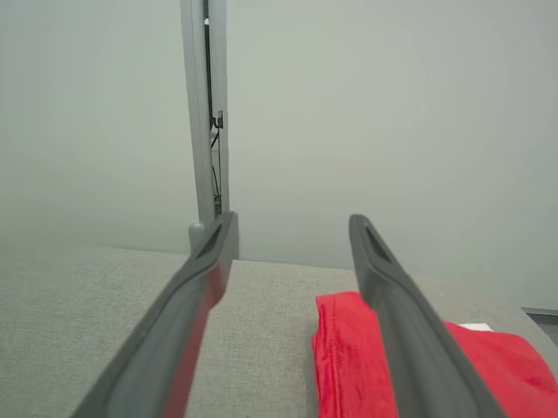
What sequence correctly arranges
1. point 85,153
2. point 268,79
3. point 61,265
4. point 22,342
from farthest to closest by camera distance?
point 85,153 → point 268,79 → point 61,265 → point 22,342

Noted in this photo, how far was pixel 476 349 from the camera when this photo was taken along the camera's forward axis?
0.798 ft

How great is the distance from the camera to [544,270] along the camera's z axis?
0.676 meters

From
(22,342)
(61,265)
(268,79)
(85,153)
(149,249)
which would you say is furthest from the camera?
(149,249)

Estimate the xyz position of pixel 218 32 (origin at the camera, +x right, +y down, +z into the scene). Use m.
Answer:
(-0.105, -0.311, 0.498)

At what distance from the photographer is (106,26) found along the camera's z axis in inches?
19.74

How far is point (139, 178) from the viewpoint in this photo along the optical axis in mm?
633

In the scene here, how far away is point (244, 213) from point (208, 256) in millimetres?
581

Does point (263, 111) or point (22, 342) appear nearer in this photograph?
point (22, 342)

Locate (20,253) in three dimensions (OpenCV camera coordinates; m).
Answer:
(-0.341, 0.059, 0.385)

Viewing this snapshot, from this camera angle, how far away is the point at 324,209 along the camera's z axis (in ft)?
2.115

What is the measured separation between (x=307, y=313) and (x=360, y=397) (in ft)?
0.413

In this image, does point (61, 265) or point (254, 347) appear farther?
point (61, 265)

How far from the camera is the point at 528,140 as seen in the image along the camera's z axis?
0.536 metres

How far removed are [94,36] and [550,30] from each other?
0.809m

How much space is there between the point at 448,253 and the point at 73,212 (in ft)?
2.952

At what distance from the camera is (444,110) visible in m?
0.525

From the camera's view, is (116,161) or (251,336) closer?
(251,336)

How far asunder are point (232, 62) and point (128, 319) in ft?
1.460

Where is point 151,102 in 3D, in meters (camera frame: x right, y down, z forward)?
(-0.245, -0.206, 0.558)

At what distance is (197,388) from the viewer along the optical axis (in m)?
0.231

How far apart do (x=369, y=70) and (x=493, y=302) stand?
42.8cm

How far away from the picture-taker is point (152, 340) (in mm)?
63
